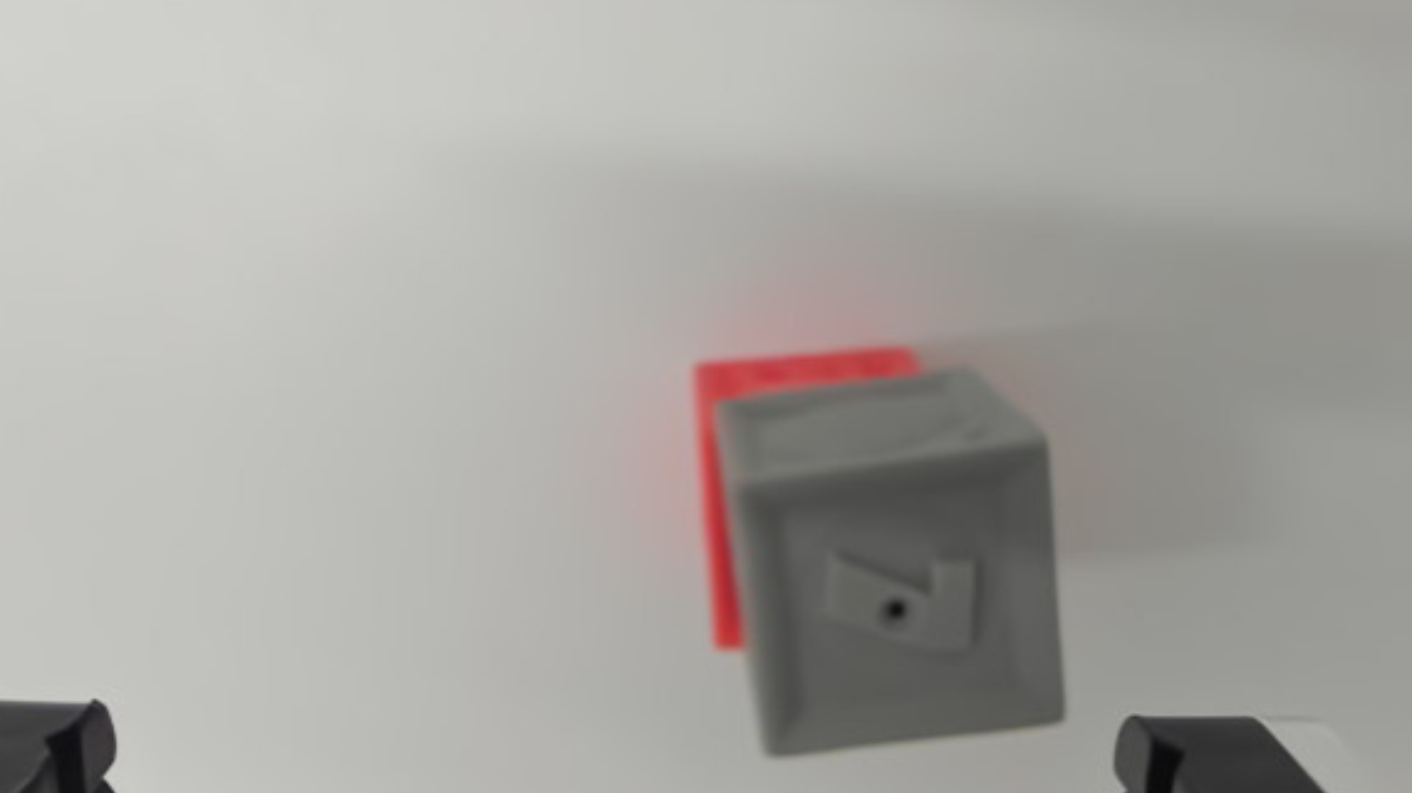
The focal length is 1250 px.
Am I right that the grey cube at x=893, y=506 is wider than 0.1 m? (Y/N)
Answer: N
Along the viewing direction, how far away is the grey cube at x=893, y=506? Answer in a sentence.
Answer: The picture puts the grey cube at x=893, y=506 at a depth of 0.219 m.
